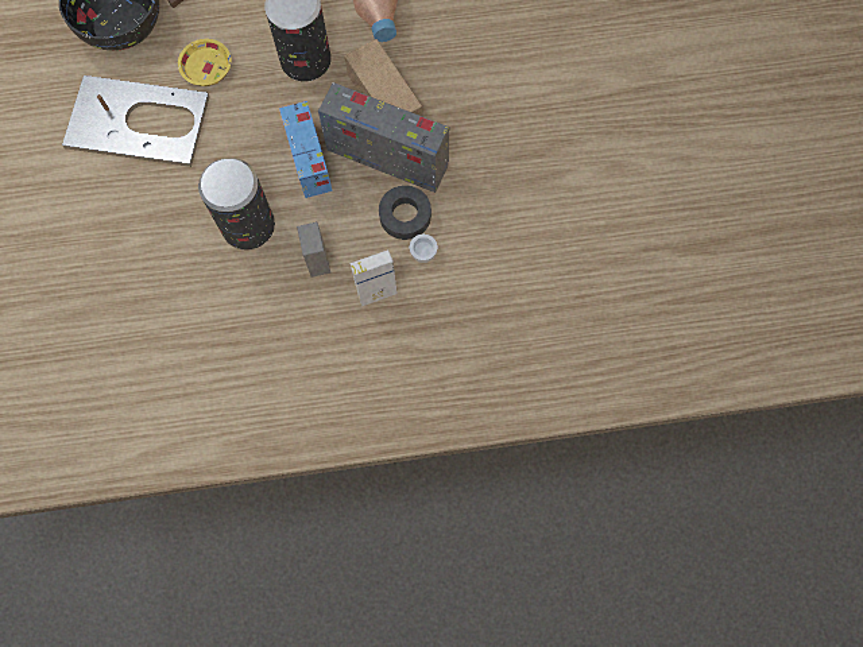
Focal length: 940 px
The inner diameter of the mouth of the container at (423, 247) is 1 inch.
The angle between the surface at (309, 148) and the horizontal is 0°.
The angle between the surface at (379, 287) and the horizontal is 90°.
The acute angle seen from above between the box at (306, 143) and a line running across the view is 73°.
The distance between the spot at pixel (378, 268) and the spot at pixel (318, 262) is 4 inches.
